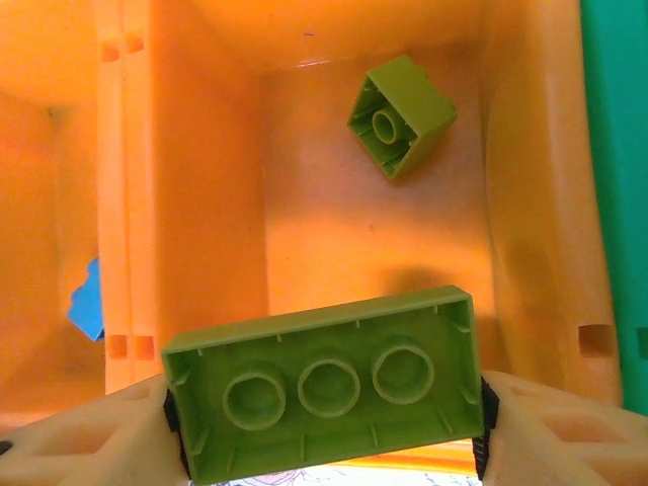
Q1. Which horizontal direction does the blue lego located at column 86, row 299 take toward the small lime lego located at column 400, row 113 in this image, right or left? Format: JSON
A1. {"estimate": "right"}

Q2. For the lime green lego located at column 329, row 385 to end up at the blue lego located at column 86, row 299, does it shift right or left? Format: JSON
A2. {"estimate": "left"}

Q3. Taking the blue lego located at column 86, row 299 as the reference, is the lime green lego located at column 329, row 385 farther or closer from the camera's point of view? Format: JSON
A3. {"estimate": "closer"}

Q4. The small lime lego located at column 400, row 113 stays put while the lime green lego located at column 329, row 385 is moved to it. Is that move closer to the camera or farther from the camera? Format: JSON
A4. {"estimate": "farther"}

